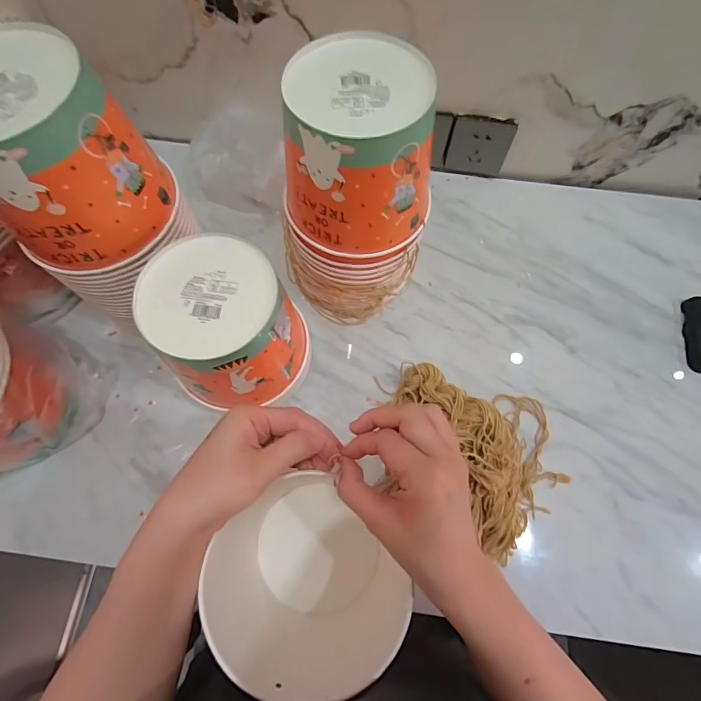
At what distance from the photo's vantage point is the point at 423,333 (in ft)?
1.752

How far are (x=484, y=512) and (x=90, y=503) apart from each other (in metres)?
0.432

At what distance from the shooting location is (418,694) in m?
0.274

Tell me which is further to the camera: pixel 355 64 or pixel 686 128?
pixel 686 128

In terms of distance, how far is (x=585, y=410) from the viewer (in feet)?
1.620

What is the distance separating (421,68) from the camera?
0.346 metres

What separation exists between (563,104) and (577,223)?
163 millimetres

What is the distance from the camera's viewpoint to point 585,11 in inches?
17.59

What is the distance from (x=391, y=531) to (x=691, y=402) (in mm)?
457

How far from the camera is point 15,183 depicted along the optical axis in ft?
0.962

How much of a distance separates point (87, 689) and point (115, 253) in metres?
0.337

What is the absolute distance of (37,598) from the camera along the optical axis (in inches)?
28.16

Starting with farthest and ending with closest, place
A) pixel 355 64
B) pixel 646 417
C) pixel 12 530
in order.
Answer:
1. pixel 646 417
2. pixel 12 530
3. pixel 355 64

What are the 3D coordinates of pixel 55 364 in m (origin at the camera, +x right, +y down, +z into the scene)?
(-0.321, 0.015, 0.436)

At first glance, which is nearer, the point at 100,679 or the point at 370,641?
the point at 100,679

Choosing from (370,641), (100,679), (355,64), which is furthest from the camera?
(370,641)

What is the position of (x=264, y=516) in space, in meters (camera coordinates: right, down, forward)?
(-0.094, 0.180, 0.435)

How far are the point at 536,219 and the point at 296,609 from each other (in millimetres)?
598

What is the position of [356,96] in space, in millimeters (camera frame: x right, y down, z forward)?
(5, -216, 341)

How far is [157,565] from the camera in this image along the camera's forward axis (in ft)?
0.896

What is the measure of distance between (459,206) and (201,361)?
44.7cm

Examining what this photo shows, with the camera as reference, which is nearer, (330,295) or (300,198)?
(300,198)

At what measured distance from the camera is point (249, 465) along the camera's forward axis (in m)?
0.282
